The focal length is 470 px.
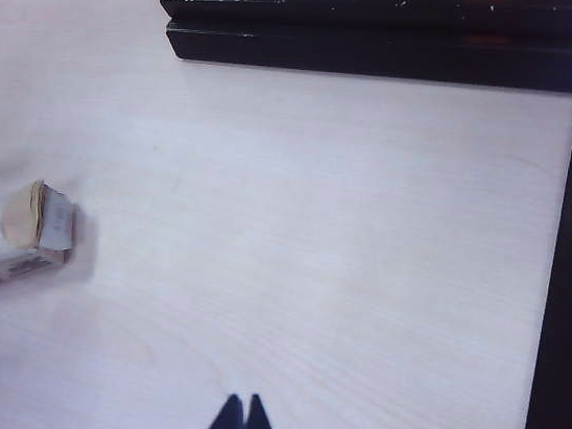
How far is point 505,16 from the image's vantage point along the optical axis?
0.265 m

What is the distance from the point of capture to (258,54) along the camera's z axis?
1.166 ft

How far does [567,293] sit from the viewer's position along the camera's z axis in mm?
225

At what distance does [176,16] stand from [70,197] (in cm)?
15.9

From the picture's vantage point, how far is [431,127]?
0.296 meters

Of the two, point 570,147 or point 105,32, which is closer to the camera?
point 570,147

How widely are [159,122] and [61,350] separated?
0.579 ft

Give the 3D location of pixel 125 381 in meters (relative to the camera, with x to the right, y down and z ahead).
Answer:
(-0.092, 0.096, 0.274)

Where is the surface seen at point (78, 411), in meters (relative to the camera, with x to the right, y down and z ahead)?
(-0.118, 0.113, 0.273)

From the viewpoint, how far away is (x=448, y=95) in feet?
0.996

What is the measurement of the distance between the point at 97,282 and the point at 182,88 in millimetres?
165

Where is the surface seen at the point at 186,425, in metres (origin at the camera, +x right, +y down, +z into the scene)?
(-0.052, 0.111, 0.251)

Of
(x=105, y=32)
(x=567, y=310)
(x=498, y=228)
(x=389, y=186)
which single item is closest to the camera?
(x=567, y=310)

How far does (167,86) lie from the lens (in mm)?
388

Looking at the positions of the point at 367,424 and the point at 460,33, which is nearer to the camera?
the point at 367,424

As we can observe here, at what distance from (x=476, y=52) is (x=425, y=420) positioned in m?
0.208

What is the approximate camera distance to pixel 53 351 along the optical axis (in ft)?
0.976

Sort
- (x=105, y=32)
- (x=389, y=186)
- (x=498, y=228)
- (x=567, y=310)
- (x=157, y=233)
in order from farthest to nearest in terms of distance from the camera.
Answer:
(x=105, y=32), (x=157, y=233), (x=389, y=186), (x=498, y=228), (x=567, y=310)

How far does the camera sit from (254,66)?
1.212 ft

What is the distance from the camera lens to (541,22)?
25.9cm

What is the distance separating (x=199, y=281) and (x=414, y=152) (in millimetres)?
154

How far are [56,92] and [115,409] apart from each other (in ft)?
0.953

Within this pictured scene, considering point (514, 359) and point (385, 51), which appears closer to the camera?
point (514, 359)
